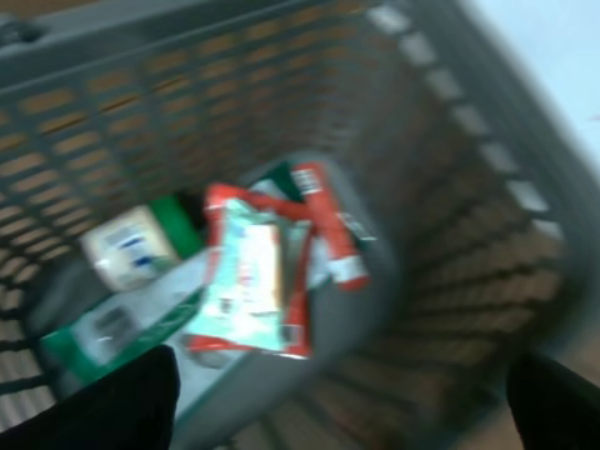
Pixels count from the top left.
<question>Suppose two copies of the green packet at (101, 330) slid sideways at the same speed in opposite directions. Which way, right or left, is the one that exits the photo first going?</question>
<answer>Left</answer>
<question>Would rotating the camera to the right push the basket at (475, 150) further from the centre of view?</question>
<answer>No</answer>
